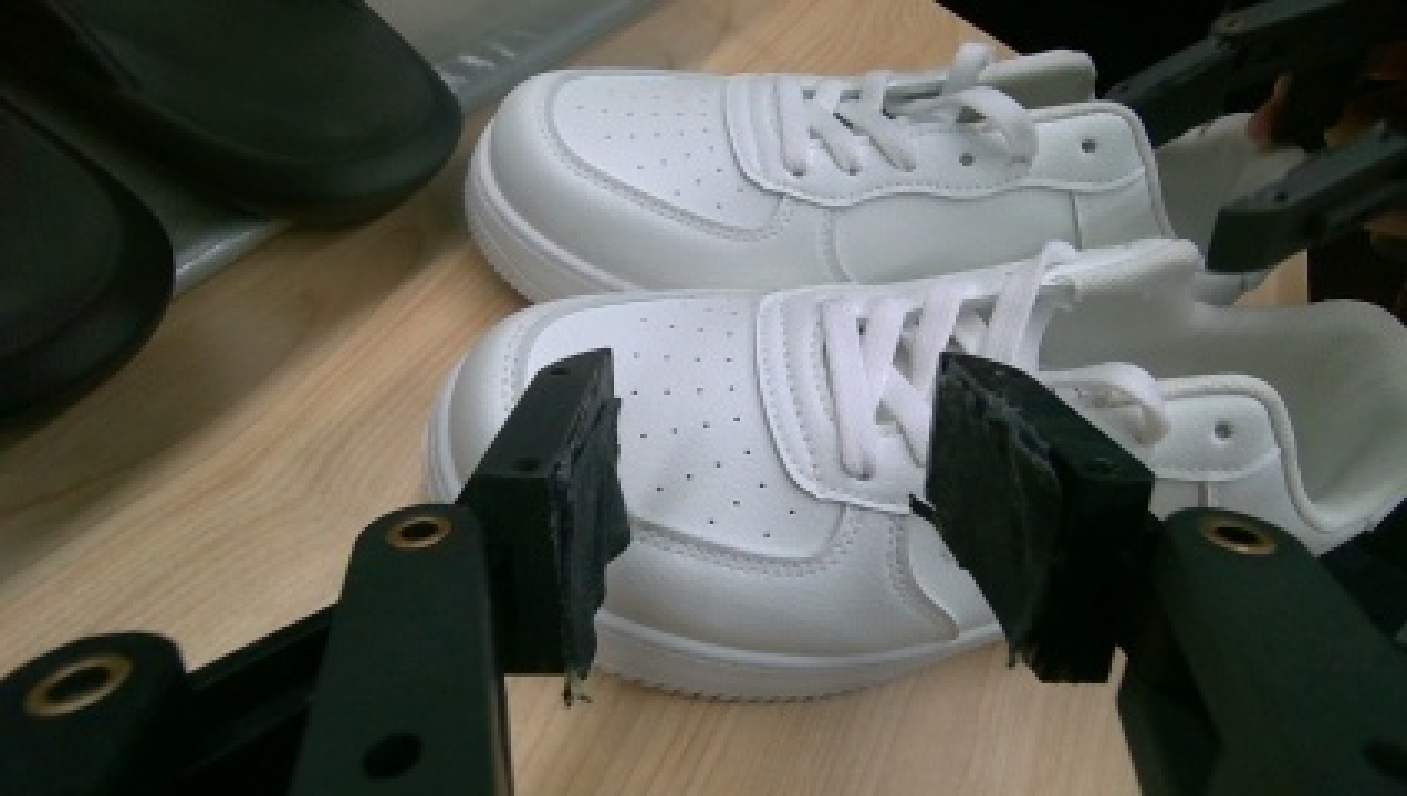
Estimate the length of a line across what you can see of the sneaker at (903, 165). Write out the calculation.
True span ~ 19.9 cm
Edges: (465, 191), (1151, 151)
Span in pixels = sqrt((1151 - 465)**2 + (191 - 151)**2) = 687 px
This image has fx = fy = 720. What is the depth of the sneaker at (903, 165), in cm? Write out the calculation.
Distance from the camera = focal length * true span / span in pixels = 720 * 19.9 / 687 = 20.9 cm
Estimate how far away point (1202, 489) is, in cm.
16.4
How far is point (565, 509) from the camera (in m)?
0.078
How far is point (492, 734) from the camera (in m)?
0.050
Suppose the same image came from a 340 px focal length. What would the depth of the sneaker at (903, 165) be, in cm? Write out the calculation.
Distance from the camera = focal length * true span / span in pixels = 340 * 19.9 / 687 = 9.8 cm
